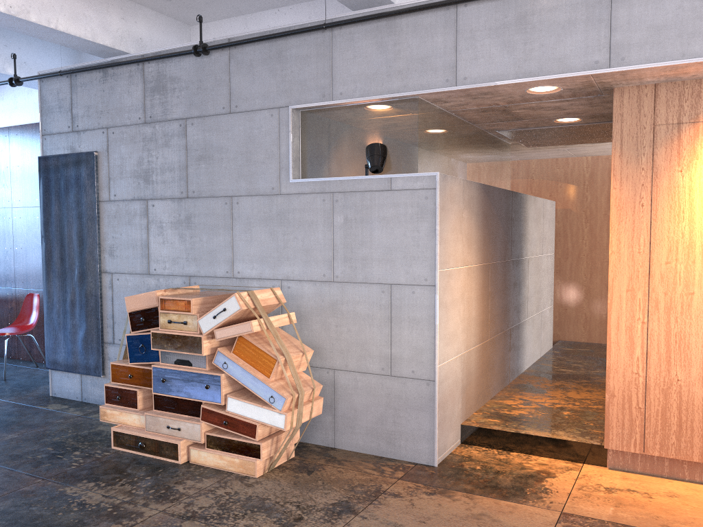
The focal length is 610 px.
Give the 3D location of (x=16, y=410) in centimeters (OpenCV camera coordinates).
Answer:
(-352, 130, 592)

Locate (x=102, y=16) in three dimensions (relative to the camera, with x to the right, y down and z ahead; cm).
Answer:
(-254, -241, 563)

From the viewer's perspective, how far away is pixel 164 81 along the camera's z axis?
17.8 feet

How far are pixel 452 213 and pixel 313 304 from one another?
4.32 ft

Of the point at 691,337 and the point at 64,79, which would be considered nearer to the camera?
the point at 691,337

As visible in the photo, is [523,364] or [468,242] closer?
[468,242]

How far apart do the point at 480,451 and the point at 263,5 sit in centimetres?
467

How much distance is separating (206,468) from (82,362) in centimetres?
247

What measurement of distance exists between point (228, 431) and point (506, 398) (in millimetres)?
2645

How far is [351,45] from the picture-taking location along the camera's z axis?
4564 mm

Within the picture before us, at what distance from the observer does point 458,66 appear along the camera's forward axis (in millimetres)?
4198

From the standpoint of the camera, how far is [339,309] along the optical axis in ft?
15.6

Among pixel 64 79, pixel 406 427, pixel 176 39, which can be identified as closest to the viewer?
pixel 406 427

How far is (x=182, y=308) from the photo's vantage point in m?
4.45

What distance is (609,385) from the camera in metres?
4.34

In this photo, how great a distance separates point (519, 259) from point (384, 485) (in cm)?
323

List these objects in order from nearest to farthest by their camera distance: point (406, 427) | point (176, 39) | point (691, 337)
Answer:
1. point (691, 337)
2. point (406, 427)
3. point (176, 39)

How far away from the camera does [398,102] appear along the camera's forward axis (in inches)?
179

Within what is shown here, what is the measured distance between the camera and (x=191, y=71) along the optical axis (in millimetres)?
5292

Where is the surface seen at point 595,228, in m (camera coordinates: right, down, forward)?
(3.05, -0.68, 8.51)

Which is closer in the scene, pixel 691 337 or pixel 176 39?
pixel 691 337

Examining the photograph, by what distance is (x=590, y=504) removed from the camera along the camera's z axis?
12.6 ft

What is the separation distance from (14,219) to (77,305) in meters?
2.97
